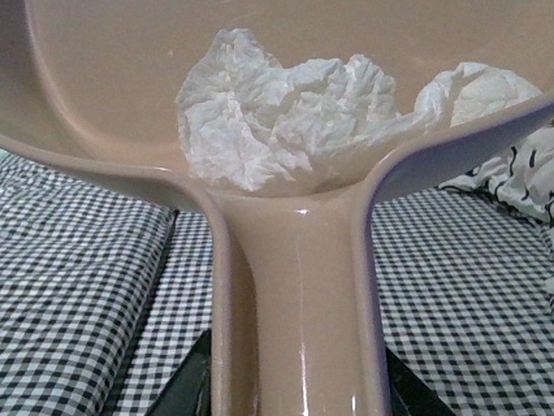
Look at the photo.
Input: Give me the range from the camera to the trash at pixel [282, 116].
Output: 14.6 cm
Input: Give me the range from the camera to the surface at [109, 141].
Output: 18.7 cm
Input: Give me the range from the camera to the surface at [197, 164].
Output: 15.3 cm
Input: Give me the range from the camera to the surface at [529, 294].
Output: 80.9 cm
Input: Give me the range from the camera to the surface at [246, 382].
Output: 8.4 cm
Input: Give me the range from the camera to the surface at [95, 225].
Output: 93.8 cm
